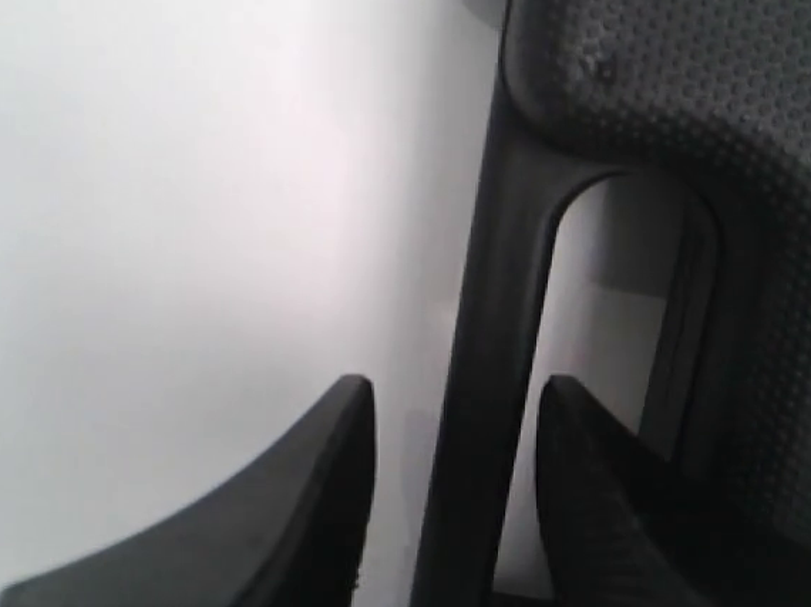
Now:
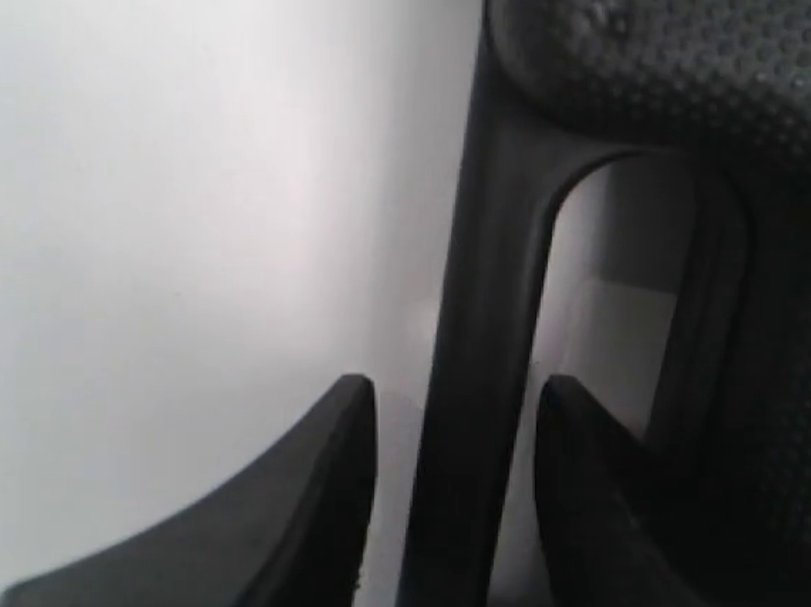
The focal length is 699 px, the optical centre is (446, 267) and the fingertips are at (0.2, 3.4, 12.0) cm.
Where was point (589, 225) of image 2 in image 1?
[589, 235]
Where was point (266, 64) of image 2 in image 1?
[303, 93]
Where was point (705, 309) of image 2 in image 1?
[686, 307]
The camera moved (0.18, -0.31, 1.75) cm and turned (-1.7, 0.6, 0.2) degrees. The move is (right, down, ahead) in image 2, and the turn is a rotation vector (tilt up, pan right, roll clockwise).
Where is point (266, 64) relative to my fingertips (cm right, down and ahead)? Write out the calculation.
Same point in image 1: (303, 93)
Lens distortion: small
Without the rotation = (303, 93) rotated by (1.7, -0.6, -0.2) degrees = (294, 71)
Disparity in x = 294 - 266 = 28 px
Pixels from centre = 294 - 446 = -152 px
Depth = (focal length · move right - pixels from centre · move ahead) / disparity = (699 · 0.18 - (-152) · 1.75) / 28 = (125.82 - (-266)) / 28 = 391.82 / 28 = 14.0 cm
Right of the camera = (x - centre x) · depth / focal length = (266 - 446) · 14.0 / 699 = -3.6 cm
Down from the camera = (y - centre y) · depth / focal length = (64 - 267) · 14.0 / 699 = -4.1 cm
From the fingertips = (right, down, depth) - fingertips = (-3.6, -4.1, 14.0) - (0.2, 3.4, 12.0) = (-3.8, -7.5, 2.0) cm
Between the fingers? no
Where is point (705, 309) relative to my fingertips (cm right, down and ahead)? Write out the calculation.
Same point in image 1: (686, 307)
Lens distortion: small
Without the rotation = (686, 307) rotated by (1.7, -0.6, -0.2) degrees = (678, 285)
Disparity in x = 678 - 705 = -27 px
Pixels from centre = 678 - 446 = 232 px
Depth = (focal length · move right - pixels from centre · move ahead) / disparity = (699 · 0.18 - 232 · 1.75) / (-27) = (125.82 - 406) / (-27) = -280.18 / (-27) = 10.4 cm
Right of the camera = (x - centre x) · depth / focal length = (705 - 446) · 10.4 / 699 = 3.9 cm
Down from the camera = (y - centre y) · depth / focal length = (309 - 267) · 10.4 / 699 = 0.6 cm
From the fingertips = (right, down, depth) - fingertips = (3.9, 0.6, 10.4) - (0.2, 3.4, 12.0) = (3.7, -2.8, -1.6) cm
Between the fingers? no
